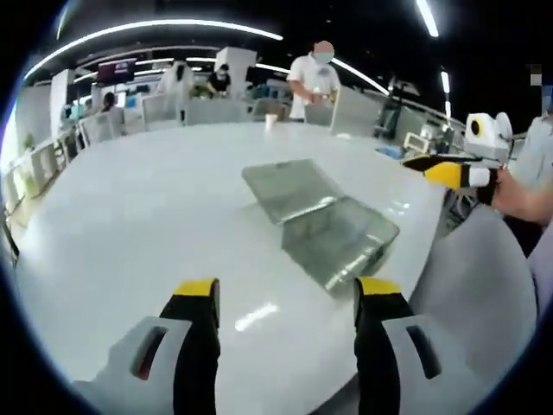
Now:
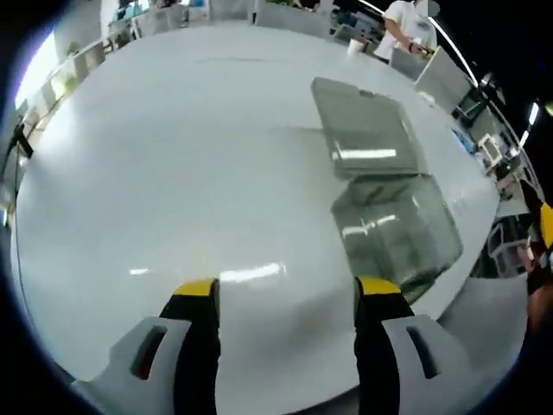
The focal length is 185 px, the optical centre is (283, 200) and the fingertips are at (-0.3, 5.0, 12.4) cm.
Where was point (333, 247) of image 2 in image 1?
[294, 271]
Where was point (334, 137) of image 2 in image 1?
[266, 204]
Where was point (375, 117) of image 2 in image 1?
[294, 178]
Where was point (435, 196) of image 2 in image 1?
[358, 207]
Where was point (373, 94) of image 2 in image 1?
[287, 162]
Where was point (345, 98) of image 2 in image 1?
[267, 176]
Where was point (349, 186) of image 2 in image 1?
[285, 231]
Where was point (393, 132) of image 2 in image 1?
[310, 183]
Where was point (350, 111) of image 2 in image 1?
[273, 182]
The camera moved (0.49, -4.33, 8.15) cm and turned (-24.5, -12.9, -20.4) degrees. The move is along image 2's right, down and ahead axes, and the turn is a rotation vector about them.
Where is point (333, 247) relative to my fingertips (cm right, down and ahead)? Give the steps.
In image 1: (294, 271)
Lens distortion: small
Corrected for the turn = (294, 271) rotated by (24.5, 12.9, 20.4) degrees = (324, 197)
Shift in y = 197 - 247 = -50 px
Pixels from centre = 197 - 200 = -3 px
Depth = (focal length × move down - pixels from centre × move ahead) / shift = (185 × (-4.33) - (-3) × 8.15) / (-50) = (-801.05 - (-24.45)) / (-50) = -776.6 / (-50) = 15.5 cm
Right of the camera ≈ 4.5 cm
Down from the camera ≈ 4.2 cm
From the fingertips = (right, down, depth) - fingertips = (4.5, 4.2, 15.5) - (-0.3, 5.0, 12.4) = (4.8, -0.8, 3.1) cm
If I closed now, would that point be between the fingertips? no
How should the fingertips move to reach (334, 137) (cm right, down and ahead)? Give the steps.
In image 1: (266, 204)
Lens distortion: too large to triangulate
Depth by eye ≈ 16.6 cm
Right of the camera ≈ 5.0 cm
Down from the camera ≈ -6.0 cm
From the fingertips = (right, down, depth) - fingertips = (5.0, -6.0, 16.6) - (-0.3, 5.0, 12.4) = (5.3, -11.0, 4.2) cm
If I closed now, would that point be between the fingertips? no
